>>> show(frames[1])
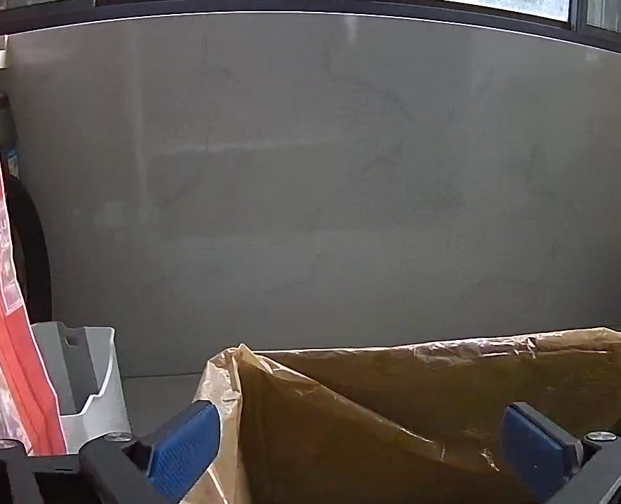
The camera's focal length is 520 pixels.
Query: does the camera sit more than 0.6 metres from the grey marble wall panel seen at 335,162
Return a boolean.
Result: true
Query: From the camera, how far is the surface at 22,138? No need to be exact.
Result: 1.17 metres
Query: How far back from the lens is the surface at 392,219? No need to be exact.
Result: 1.43 metres
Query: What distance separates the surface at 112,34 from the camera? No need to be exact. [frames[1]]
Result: 1.14 metres
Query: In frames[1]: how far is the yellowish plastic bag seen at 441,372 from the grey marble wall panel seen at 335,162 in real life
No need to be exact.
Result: 1.11 metres
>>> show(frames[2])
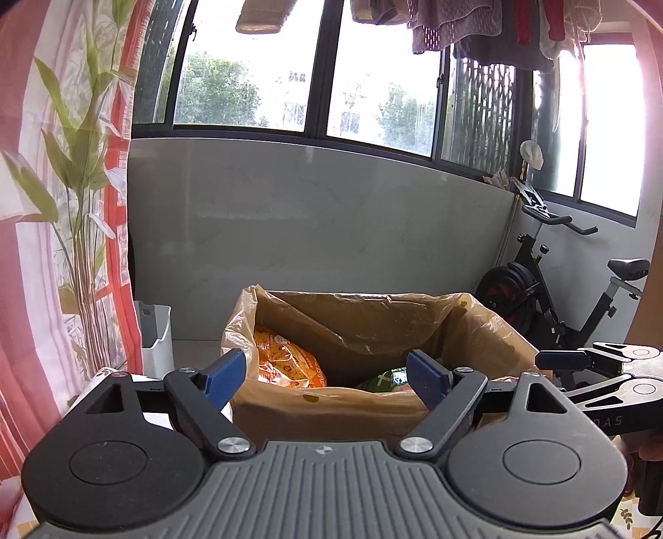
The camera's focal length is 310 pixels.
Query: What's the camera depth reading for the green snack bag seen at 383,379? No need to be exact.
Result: 0.34 metres
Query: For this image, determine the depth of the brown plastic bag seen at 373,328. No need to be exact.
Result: 0.39 metres
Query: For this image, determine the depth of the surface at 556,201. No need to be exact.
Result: 1.53 metres
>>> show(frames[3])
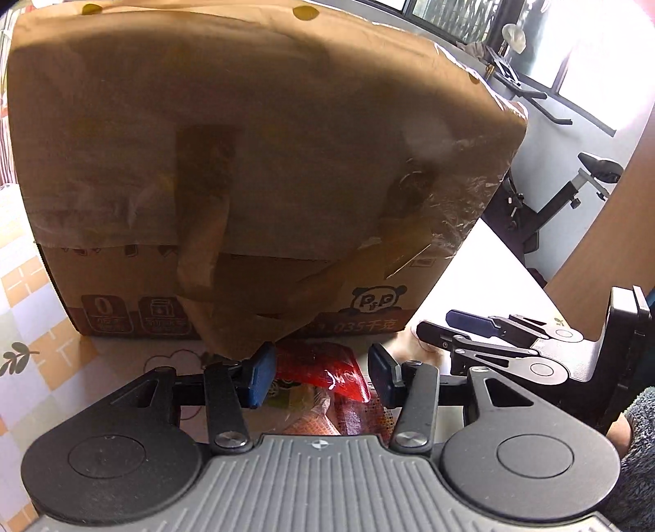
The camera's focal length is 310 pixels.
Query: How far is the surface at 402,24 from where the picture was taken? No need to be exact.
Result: 1.10 metres
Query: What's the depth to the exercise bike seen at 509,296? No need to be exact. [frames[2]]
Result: 1.51 metres
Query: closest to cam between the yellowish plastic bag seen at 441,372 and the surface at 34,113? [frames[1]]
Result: the yellowish plastic bag seen at 441,372
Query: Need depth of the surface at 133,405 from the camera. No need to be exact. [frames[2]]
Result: 0.07 metres
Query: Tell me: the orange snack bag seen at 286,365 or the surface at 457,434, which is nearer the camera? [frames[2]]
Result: the surface at 457,434
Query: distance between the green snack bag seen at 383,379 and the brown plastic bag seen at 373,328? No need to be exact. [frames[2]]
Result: 0.08 metres
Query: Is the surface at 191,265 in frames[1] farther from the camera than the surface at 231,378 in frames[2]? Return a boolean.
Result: true
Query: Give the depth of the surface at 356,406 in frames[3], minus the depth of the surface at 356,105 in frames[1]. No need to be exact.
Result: -1.09 metres
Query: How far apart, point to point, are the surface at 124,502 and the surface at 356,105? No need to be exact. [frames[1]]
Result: 1.31 metres
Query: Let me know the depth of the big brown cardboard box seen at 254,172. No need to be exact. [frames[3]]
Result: 0.13 metres
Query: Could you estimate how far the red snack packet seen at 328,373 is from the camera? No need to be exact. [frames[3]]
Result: 0.20 metres
